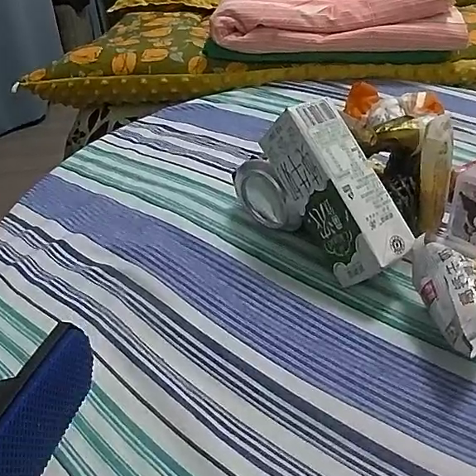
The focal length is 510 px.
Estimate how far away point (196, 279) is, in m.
0.352
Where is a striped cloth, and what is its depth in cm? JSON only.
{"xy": [278, 474], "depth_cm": 22.7}
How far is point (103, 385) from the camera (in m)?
0.274
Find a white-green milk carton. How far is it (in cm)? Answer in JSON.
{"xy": [319, 164], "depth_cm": 31.9}
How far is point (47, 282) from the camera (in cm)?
34.7
